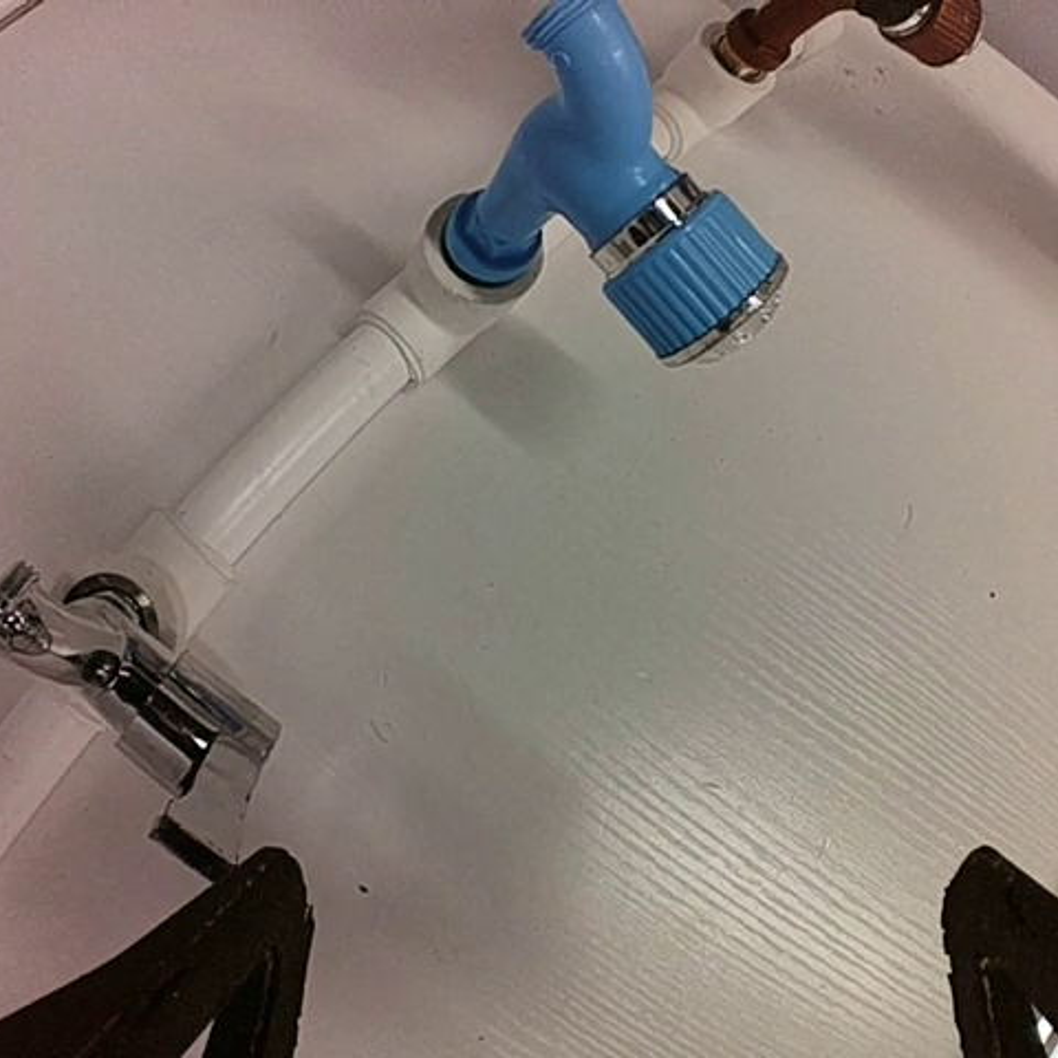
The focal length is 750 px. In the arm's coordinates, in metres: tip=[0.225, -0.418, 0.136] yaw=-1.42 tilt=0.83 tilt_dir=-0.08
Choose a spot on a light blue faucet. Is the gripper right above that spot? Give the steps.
Light blue faucet: pixel (688, 265)
Where the gripper would land: (530, 833)
Gap right in the picture ≈ 0.015 m
Gap up in the picture ≈ 0.121 m
Picture right, in the arm's axes = (cos(yaw), sin(yaw)) = (cos(-1.42), sin(-1.42)) = (0.150, -0.989)
Picture up, in the arm's axes = (-sin(yaw), cos(yaw)) = (0.989, 0.150)
Move = gap right × picture right + gap up × picture up = 0.015 × (0.150, -0.989) + 0.121 × (0.989, 0.150) = (0.122, 0.003) m
New position = tip + move = (0.225, -0.418) + (0.122, 0.003) = (0.347, -0.415) m
Distance to move = √(0.122² + 0.003²) = 0.122 m
Lined up (within 0.02 m)? 0.122 ≥ 0.02, so no
